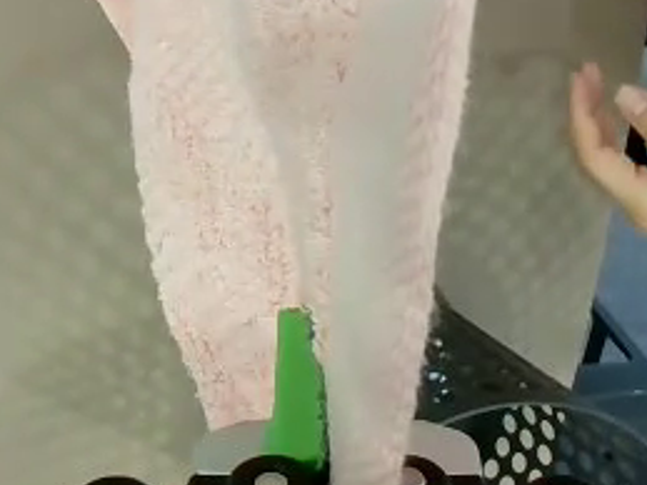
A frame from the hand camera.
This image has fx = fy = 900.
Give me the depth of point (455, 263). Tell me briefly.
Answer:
62.1 cm.
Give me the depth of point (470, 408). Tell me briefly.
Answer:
42.1 cm.
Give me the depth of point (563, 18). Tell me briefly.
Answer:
57.1 cm.
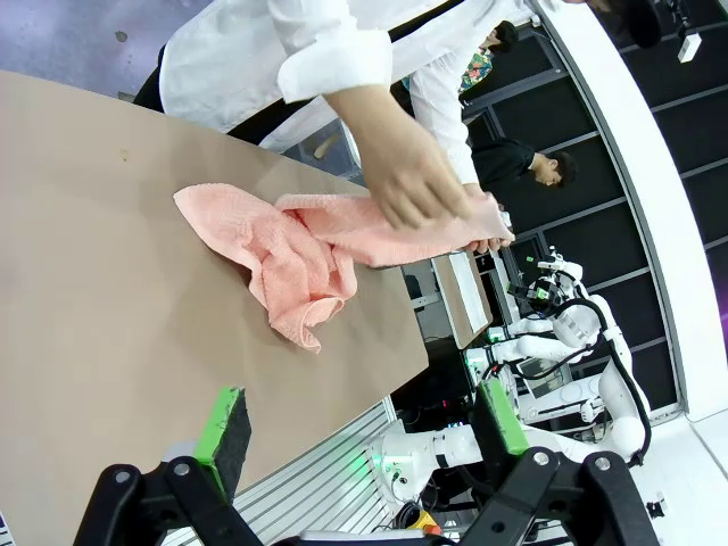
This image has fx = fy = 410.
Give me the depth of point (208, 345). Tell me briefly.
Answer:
54.9 cm.
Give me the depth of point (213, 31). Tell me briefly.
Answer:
60.9 cm.
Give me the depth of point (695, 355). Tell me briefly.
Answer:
337.2 cm.
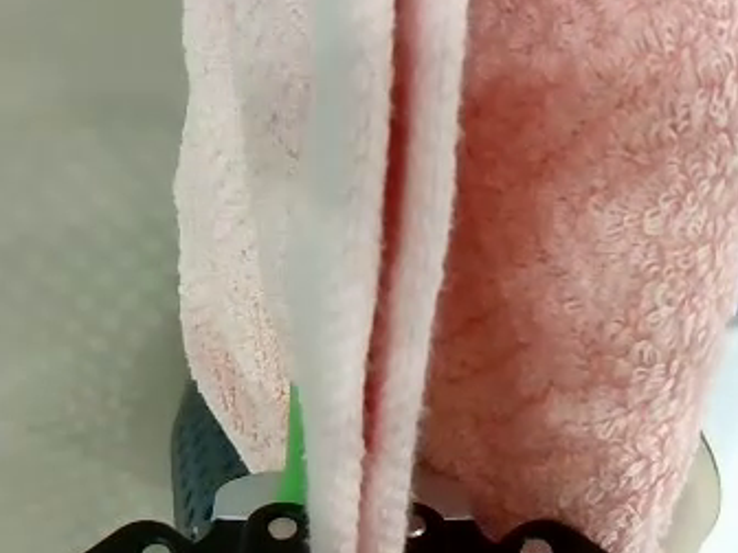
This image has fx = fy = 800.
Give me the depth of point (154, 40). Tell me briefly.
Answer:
49.0 cm.
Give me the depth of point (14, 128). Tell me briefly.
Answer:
47.7 cm.
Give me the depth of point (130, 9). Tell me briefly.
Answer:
47.6 cm.
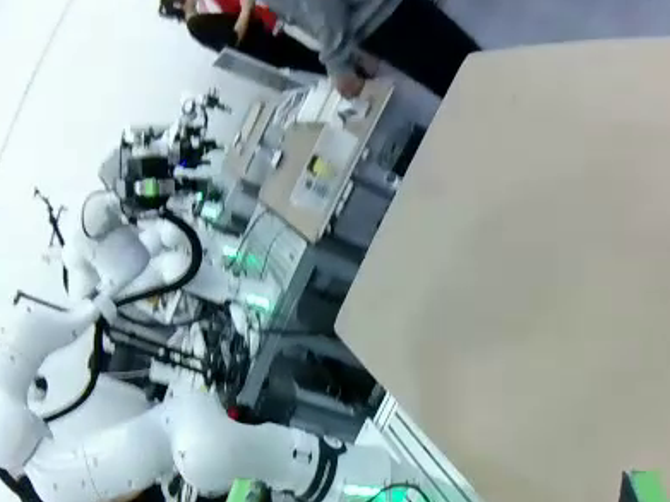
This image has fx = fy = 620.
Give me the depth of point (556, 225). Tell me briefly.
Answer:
72.7 cm.
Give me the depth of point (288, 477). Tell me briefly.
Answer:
97.7 cm.
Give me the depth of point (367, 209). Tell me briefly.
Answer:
228.6 cm.
